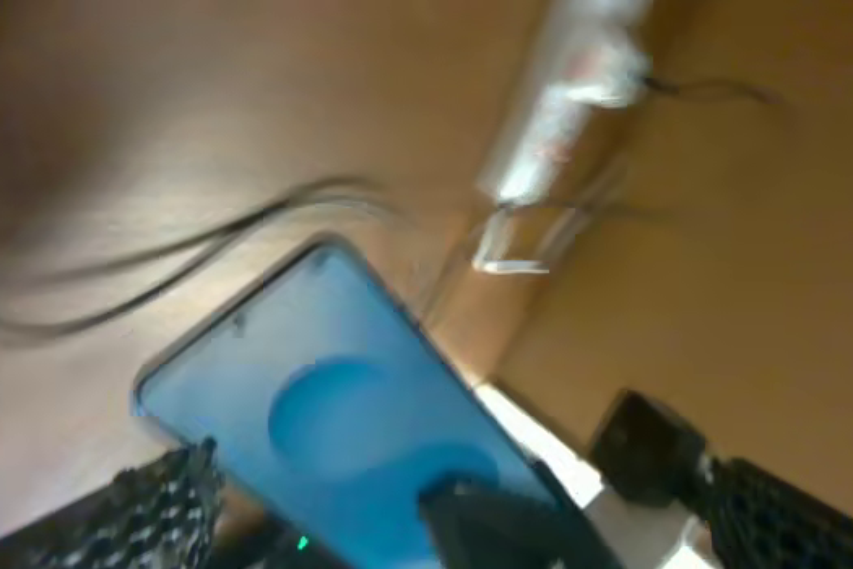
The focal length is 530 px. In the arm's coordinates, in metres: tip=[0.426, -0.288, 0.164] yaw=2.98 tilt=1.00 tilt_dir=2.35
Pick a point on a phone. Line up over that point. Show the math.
Phone: pixel (311, 379)
Spot straight below the gripper: (6, 96)
Offset right in the image: about 0.004 m
Offset up in the image: about -0.048 m
Image right, in the arm's axes = (cos(yaw), sin(yaw)) = (cos(2.98), sin(2.98)) = (-0.987, 0.161)
Image up, in the arm's axes = (-sin(yaw), cos(yaw)) = (-0.161, -0.987)
Move = offset right * image right + offset up * image up = 0.004 * (-0.987, 0.161) + (-0.048) * (-0.161, -0.987) = (0.004, 0.048) m
New position = tip + move = (0.426, -0.288) + (0.004, 0.048) = (0.430, -0.240) m
Length of the move = sqrt(0.004^2 + 0.048^2) = 0.048 m
Lined up to begin with (within 0.02 m)? 0.048 >= 0.02, so no
